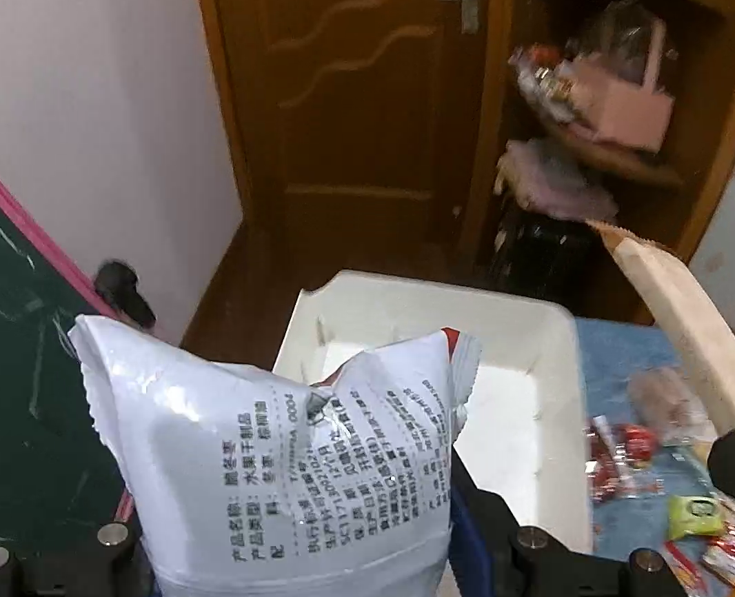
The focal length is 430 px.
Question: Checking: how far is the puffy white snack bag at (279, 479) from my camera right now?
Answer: approx. 7.0 centimetres

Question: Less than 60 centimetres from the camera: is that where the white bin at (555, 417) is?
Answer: yes

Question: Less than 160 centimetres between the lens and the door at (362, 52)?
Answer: yes

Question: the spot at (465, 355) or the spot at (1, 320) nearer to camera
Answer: the spot at (465, 355)

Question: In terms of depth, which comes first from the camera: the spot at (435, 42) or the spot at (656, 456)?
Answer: the spot at (656, 456)

